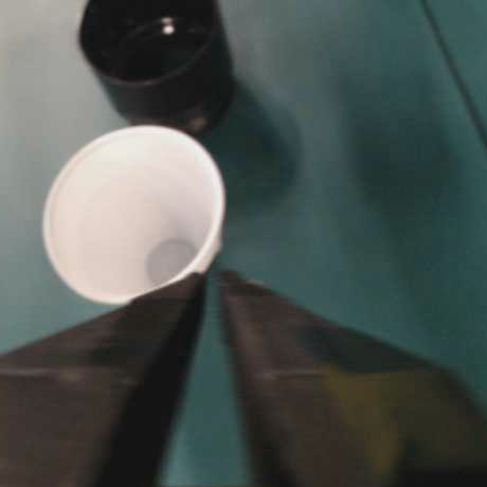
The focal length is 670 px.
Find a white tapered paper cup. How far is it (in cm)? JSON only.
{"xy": [134, 213], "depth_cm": 33.2}
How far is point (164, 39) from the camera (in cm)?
37.5
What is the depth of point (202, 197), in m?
0.30
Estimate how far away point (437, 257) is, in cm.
32.6
